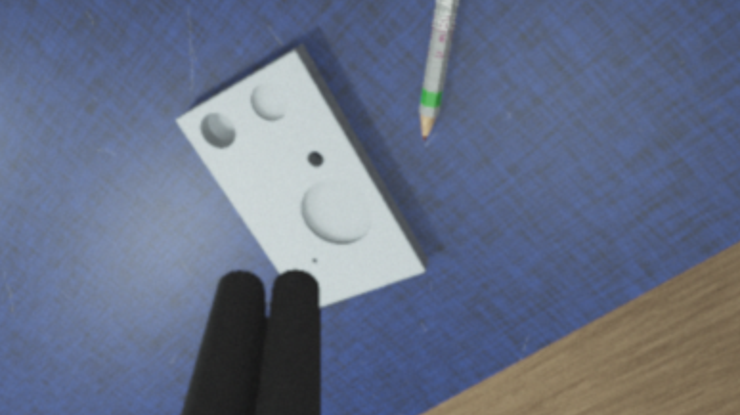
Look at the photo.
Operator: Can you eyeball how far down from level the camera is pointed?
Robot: Approx. 59 degrees.
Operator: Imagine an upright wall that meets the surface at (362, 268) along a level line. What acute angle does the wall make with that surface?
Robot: Approx. 90 degrees.
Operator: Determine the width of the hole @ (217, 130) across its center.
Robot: Approx. 2.4 cm.
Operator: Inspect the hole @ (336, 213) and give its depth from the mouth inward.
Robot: Approx. 0.4 cm.
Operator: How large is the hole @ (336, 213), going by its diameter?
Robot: Approx. 4.7 cm.
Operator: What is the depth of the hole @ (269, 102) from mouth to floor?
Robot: Approx. 0.3 cm.
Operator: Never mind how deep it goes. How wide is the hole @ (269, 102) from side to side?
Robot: Approx. 2.3 cm.
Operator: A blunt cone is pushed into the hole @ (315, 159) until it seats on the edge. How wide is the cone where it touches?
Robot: Approx. 1.1 cm.
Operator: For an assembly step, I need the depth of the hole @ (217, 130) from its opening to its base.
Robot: Approx. 1.2 cm.
